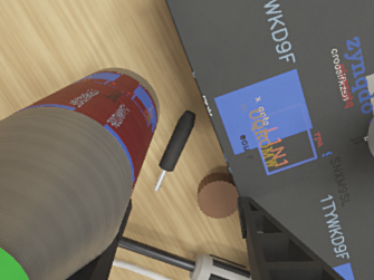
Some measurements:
<question>Figure out whether the box near <327, 66> lies left or right of the hand. Reply in plain English.</question>
<answer>Pretty sure it's right.</answer>
<question>Does the end effector need a leftward or rightward shift to align with the cap near <218, 195>? Reply in plain English.</question>
<answer>Right, judging by the image.</answer>
<question>need to line up on the screwdriver near <201, 270>, how much each way
(Unit: inches) A rough figure will do. Reply in plain English.</question>
<answer>You'd go 0 inches to the right and 3 inches down.</answer>
<question>Which way, up or down in the wrist camera picture, should the jaws move so they point straight at the box near <327, 66>? Reply in plain English.</question>
<answer>Head up to aim at the box near <327, 66>.</answer>
<question>What's the camera depth reading for the screwdriver near <201, 270> (inches)? A rough figure will do. Reply in plain English.</question>
<answer>About 8 inches from the camera.</answer>
<question>Does the TCP fall short of the cap near <218, 195> after 2 inches along its heading?</question>
<answer>No.</answer>
